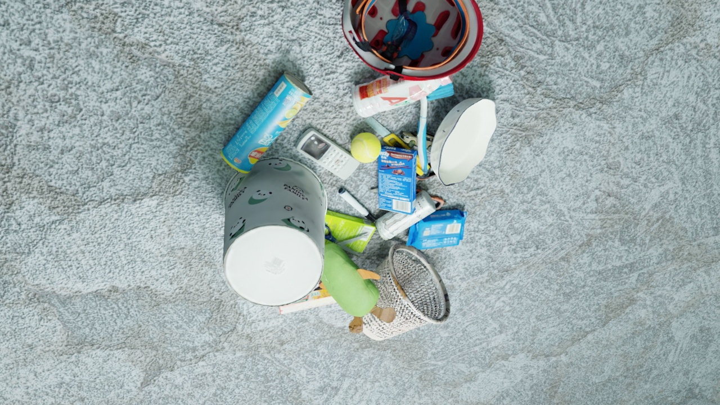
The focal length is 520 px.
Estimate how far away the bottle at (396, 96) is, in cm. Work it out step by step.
Edge pixels: (354, 107), (451, 76)
True span across the view ~ 20.0 cm
Span in the image = sqrt((451 - 354)**2 + (107 - 76)**2) = 102 px
Distance from the camera = focal length * true span / span in the image = 520 * 20.0 / 102 = 102.0 cm
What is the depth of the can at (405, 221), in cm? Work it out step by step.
Edge pixels: (378, 232), (432, 198)
True span across the view ~ 15.4 cm
Span in the image = sqrt((432 - 378)**2 + (232 - 198)**2) = 64 px
Distance from the camera = focal length * true span / span in the image = 520 * 15.4 / 64 = 125.1 cm
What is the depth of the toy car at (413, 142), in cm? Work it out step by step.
Edge pixels: (400, 136), (432, 140)
True span across the view ~ 7.4 cm
Span in the image = sqrt((432 - 400)**2 + (140 - 136)**2) = 32 px
Distance from the camera = focal length * true span / span in the image = 520 * 7.4 / 32 = 120.2 cm
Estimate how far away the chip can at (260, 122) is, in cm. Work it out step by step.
Edge pixels: (300, 81), (230, 165)
True span across the view ~ 21.9 cm
Span in the image = sqrt((300 - 230)**2 + (165 - 81)**2) = 109 px
Distance from the camera = focal length * true span / span in the image = 520 * 21.9 / 109 = 104.5 cm
